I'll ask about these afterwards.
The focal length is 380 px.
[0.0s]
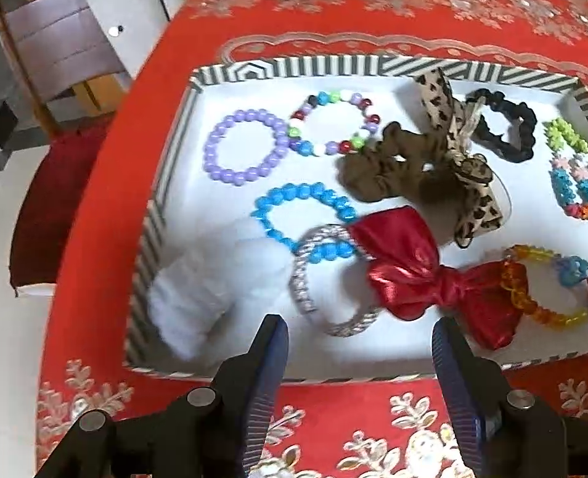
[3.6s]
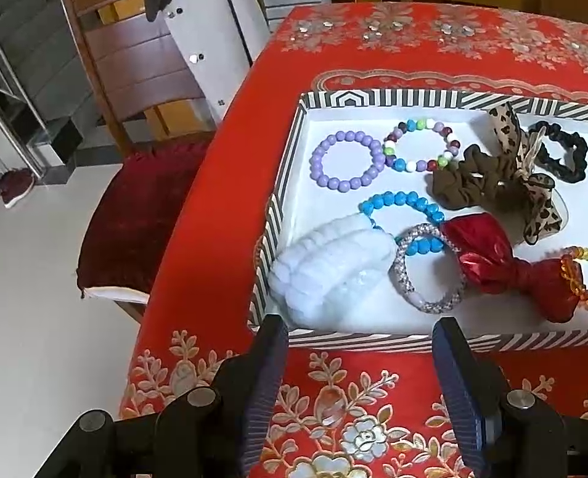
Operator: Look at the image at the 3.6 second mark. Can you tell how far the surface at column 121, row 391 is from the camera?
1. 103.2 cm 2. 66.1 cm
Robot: 1. 103.2 cm
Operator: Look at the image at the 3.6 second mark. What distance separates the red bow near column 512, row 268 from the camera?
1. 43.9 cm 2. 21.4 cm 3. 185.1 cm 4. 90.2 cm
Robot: 2. 21.4 cm
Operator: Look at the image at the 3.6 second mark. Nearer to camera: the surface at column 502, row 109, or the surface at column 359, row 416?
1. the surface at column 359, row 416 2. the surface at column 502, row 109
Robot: 1. the surface at column 359, row 416
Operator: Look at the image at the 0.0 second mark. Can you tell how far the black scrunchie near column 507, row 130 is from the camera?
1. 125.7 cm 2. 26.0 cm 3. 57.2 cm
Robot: 2. 26.0 cm
